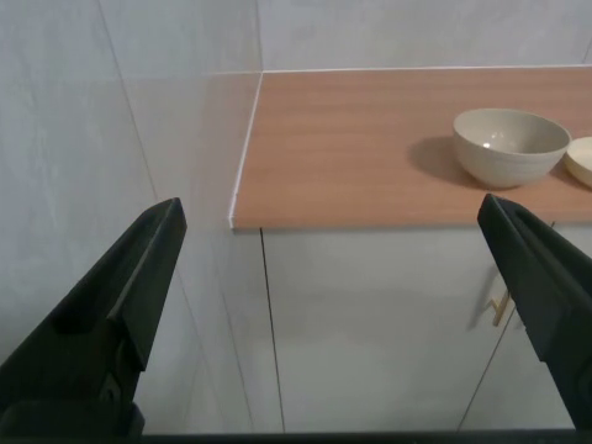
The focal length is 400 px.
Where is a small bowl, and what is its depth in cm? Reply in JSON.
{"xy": [509, 142], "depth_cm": 57.5}
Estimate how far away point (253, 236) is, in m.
0.508
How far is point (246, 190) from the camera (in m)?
0.517
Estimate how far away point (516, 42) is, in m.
0.911
